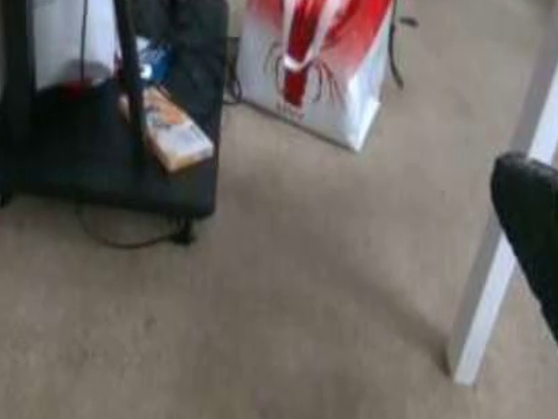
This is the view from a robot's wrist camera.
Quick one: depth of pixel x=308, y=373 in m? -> 0.994 m.
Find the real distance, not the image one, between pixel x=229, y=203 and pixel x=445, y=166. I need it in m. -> 0.475 m.
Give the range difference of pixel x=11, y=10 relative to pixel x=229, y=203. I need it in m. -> -0.245 m.
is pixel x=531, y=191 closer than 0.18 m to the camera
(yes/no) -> Yes.
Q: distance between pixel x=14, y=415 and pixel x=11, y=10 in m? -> 0.463 m.
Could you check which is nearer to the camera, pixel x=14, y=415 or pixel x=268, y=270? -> Pixel x=14, y=415.
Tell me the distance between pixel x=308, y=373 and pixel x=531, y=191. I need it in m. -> 0.893 m.
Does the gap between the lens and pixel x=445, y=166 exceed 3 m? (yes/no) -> No.
